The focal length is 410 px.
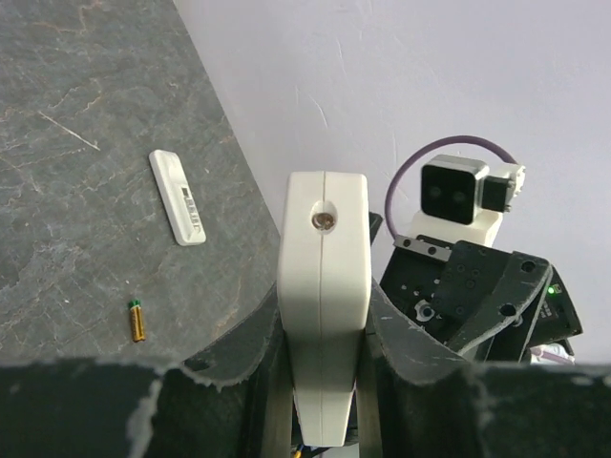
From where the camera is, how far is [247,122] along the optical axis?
820 millimetres

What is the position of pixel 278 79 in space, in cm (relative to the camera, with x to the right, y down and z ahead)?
(-5.0, -28.4, 78.8)

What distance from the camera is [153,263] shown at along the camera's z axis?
0.489 m

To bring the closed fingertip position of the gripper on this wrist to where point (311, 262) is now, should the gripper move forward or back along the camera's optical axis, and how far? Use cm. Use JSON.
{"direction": "back", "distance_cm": 5.8}

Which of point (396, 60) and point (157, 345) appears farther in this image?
point (396, 60)

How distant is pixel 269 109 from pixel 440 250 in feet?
1.972

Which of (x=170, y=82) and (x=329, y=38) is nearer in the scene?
(x=170, y=82)

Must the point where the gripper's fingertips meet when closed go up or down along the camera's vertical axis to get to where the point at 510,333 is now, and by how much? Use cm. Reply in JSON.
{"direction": "down", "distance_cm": 4.0}

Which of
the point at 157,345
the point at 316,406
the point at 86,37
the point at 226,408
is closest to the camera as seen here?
the point at 226,408

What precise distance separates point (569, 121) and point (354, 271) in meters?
0.733

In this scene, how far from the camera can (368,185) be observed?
0.776 metres

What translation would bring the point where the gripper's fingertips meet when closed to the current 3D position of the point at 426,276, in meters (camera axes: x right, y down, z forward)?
(0.078, 0.014, 0.136)

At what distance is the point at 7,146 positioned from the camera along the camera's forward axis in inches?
15.23

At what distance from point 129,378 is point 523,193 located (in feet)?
2.551

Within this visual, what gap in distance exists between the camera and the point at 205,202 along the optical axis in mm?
628

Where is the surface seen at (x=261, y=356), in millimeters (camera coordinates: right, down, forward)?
(-8, 24, 79)

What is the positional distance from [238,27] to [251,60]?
6.6cm

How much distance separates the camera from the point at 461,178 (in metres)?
0.276

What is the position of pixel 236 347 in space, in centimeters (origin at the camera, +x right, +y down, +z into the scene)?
(-1.4, 2.4, 8.3)

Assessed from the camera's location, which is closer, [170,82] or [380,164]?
[170,82]

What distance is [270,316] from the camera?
0.334 ft

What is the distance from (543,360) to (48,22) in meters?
0.678

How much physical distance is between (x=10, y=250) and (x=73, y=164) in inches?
4.79

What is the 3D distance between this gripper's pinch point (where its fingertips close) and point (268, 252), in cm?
60.2

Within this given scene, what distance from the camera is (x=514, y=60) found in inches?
26.02

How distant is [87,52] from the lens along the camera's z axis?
20.65 inches

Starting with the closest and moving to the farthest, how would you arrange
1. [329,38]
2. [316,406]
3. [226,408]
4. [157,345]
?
[226,408], [316,406], [157,345], [329,38]
